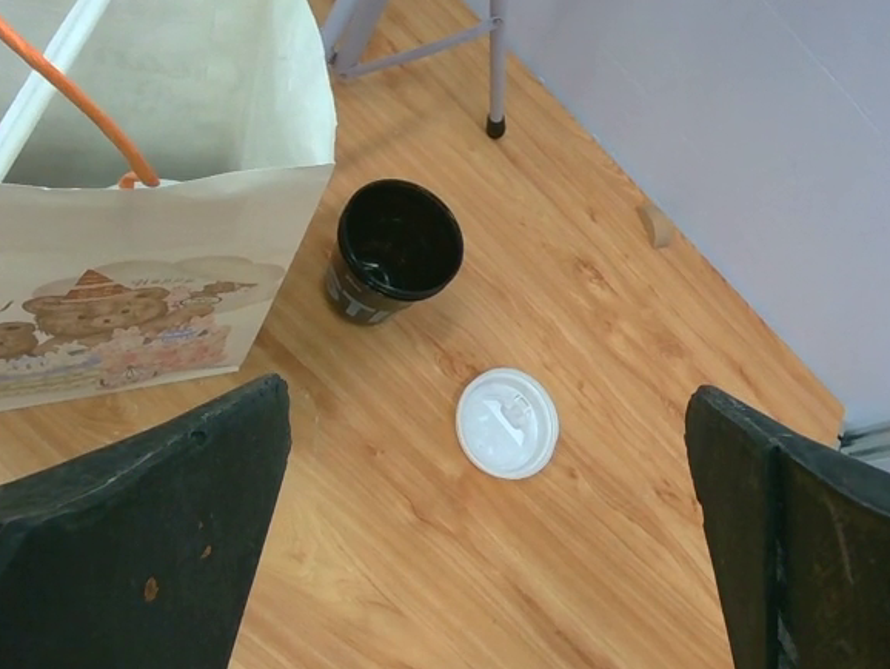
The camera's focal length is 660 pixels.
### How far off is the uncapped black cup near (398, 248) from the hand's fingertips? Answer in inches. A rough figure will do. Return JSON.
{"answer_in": 15}

